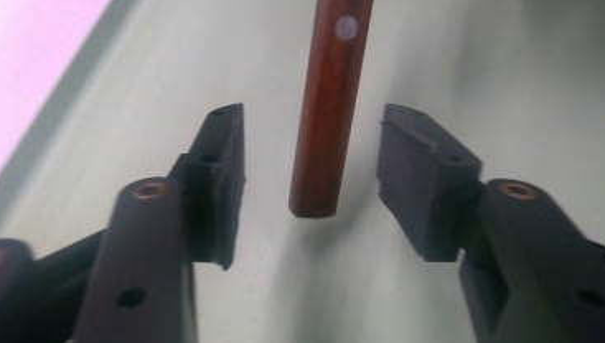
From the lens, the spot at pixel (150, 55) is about 183 millimeters away.
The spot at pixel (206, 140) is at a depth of 89 millimeters.
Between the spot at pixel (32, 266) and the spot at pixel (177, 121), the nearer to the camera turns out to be the spot at pixel (32, 266).
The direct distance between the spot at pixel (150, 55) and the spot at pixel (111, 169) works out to 64 millimeters.
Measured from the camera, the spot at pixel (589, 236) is 123 millimeters away.
